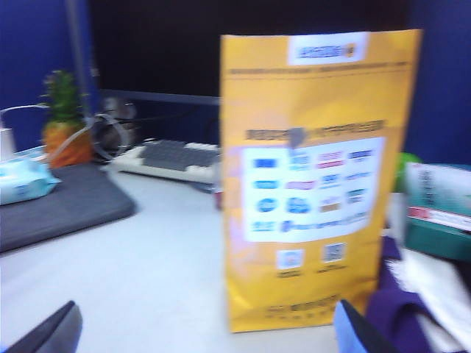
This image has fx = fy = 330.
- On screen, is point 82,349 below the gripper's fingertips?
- Yes.
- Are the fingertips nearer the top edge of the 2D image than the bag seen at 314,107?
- No.
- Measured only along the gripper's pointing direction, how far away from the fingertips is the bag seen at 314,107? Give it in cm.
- Approx. 17.8 cm.
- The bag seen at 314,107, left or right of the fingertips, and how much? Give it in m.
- Right by 0.061 m.
